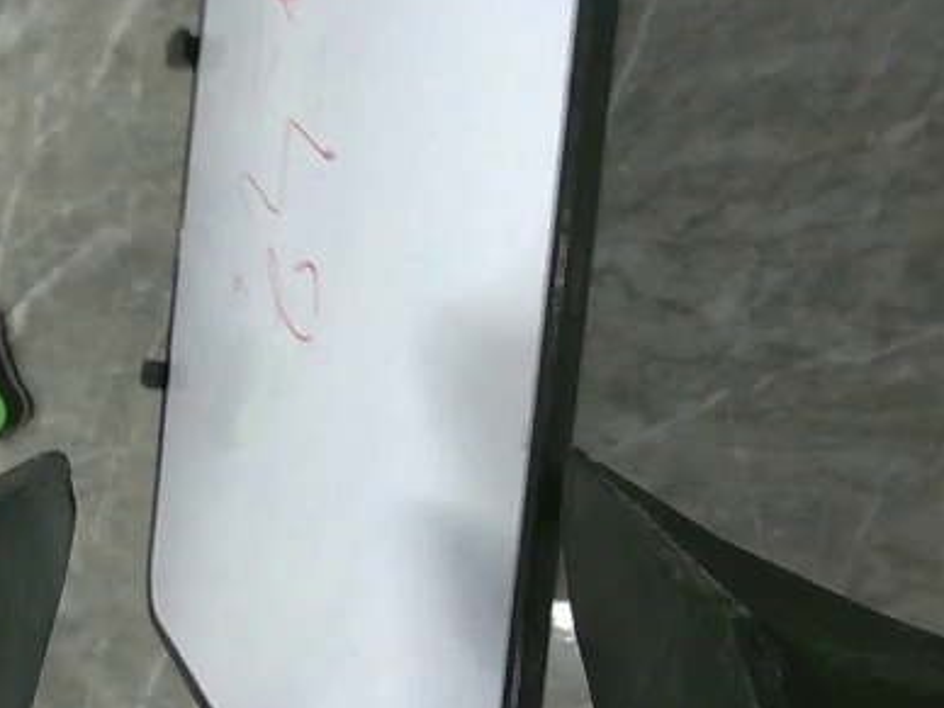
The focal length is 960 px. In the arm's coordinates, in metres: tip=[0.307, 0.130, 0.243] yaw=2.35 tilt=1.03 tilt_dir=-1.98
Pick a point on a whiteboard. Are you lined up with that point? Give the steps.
Whiteboard: at (388, 13)
Going straight down, the gripper lands at: (428, 464)
Error right in the picture ≈ -0.025 m
Error up in the picture ≈ 0.102 m
Picture right, in the arm's axes = (cos(yaw), sin(yaw)) = (cos(2.35), sin(2.35)) = (-0.703, 0.711)
Picture up, in the arm's axes = (-sin(yaw), cos(yaw)) = (-0.711, -0.703)
Move = error right · picture right + error up · picture up = -0.025 · (-0.703, 0.711) + 0.102 · (-0.711, -0.703) = (-0.055, -0.089) m
Target = tip + move = (0.307, 0.130) + (-0.055, -0.089) = (0.252, 0.041) m
Length of the move = √((-0.055)² + (-0.089)²) = 0.105 m
Lined up (within 0.02 m)? 0.105 ≥ 0.02, so no
